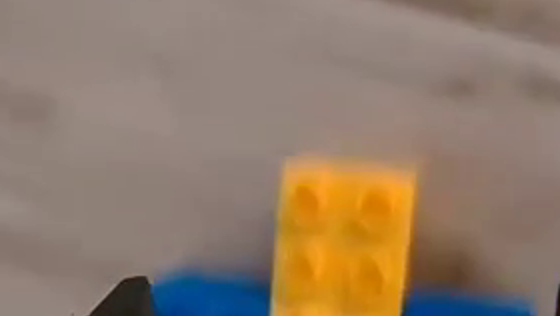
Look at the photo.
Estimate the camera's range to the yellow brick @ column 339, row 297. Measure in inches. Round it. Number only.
6
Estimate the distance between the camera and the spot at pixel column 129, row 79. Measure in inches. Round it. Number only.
7
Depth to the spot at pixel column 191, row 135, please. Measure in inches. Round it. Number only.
7
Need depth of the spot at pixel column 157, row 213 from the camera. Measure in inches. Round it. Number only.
7
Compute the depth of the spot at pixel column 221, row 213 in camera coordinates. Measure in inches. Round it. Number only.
7
